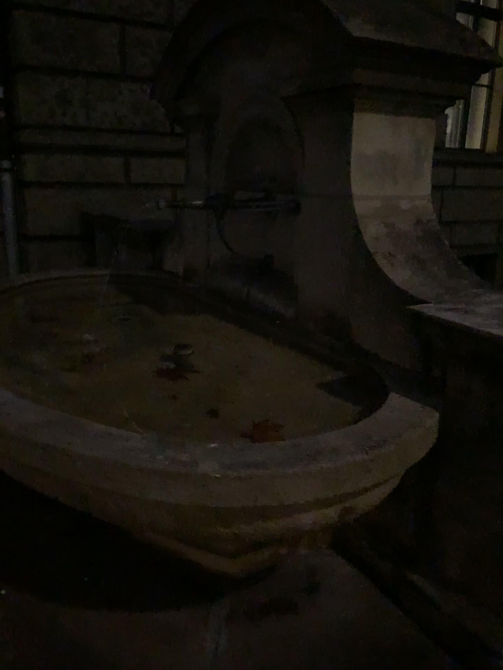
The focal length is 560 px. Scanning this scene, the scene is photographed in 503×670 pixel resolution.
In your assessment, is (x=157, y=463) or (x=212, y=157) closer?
(x=157, y=463)

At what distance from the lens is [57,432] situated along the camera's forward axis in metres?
1.43

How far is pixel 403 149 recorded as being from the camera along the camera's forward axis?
2.14 meters

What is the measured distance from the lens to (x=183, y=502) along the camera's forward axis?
130 centimetres

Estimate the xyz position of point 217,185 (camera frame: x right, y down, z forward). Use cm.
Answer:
(-18, -78, 306)

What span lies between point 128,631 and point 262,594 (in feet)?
1.54

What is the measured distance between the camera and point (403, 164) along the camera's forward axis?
215 cm

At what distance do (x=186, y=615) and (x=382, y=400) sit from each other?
3.23 ft

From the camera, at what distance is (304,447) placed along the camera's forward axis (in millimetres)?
1394

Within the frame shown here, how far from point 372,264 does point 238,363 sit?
1.30 metres

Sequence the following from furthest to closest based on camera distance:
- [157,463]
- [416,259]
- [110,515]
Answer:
[416,259], [110,515], [157,463]

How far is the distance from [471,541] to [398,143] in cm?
142

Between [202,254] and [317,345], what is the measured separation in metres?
1.27

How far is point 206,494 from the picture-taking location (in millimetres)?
1276

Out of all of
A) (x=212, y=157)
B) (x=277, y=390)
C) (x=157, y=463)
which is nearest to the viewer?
(x=157, y=463)

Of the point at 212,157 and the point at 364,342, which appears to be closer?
the point at 364,342

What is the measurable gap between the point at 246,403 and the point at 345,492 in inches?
65.4

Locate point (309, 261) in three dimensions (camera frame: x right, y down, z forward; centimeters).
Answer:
(24, -27, 233)

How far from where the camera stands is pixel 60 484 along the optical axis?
5.03 ft

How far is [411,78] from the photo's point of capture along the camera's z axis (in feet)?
6.36

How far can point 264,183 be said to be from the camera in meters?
2.72

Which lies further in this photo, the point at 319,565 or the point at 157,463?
the point at 319,565

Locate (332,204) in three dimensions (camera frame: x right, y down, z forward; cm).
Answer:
(31, -47, 212)
